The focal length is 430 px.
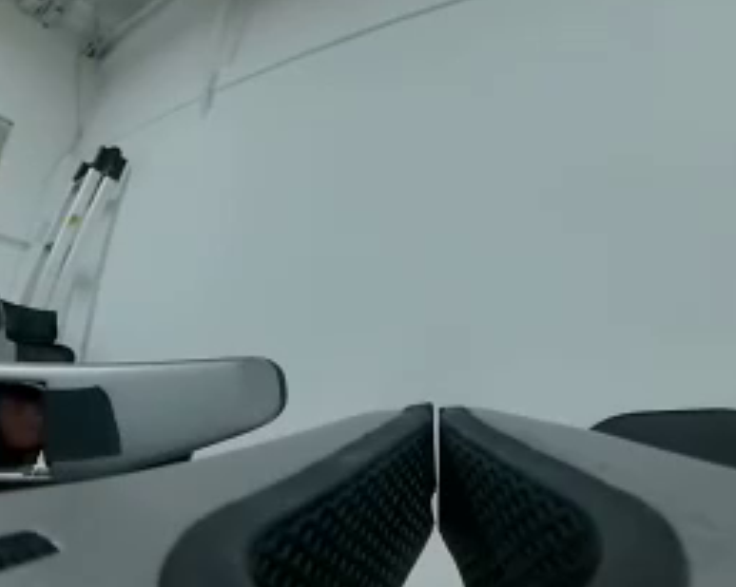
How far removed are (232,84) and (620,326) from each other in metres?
1.67

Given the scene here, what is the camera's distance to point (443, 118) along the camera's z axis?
1045 millimetres

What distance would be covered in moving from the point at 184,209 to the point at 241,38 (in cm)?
80.4

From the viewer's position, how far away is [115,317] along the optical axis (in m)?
1.84

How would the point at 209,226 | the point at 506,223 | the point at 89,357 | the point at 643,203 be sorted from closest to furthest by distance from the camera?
the point at 643,203 → the point at 506,223 → the point at 209,226 → the point at 89,357

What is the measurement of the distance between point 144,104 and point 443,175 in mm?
1940

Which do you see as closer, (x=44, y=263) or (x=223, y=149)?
(x=223, y=149)

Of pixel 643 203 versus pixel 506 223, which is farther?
pixel 506 223

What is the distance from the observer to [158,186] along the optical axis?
181.5cm

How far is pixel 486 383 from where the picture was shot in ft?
2.94

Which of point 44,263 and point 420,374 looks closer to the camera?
point 420,374

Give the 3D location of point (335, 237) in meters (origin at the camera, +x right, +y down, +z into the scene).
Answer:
(-0.092, -0.150, 1.190)

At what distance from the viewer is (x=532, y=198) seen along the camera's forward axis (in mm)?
888

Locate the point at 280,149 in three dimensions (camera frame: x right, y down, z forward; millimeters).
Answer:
(-301, -471, 1388)

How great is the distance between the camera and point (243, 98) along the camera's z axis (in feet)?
5.15

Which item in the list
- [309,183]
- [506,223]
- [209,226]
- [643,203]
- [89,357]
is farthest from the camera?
[89,357]

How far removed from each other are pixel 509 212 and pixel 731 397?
22.98 inches

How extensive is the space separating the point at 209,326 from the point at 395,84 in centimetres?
97.6

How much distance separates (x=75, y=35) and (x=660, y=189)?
3.76 m

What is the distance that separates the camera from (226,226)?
4.840ft

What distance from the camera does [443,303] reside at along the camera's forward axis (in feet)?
3.21

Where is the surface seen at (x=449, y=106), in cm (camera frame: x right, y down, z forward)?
(20.9, -48.6, 103.9)

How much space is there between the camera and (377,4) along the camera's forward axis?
4.090ft
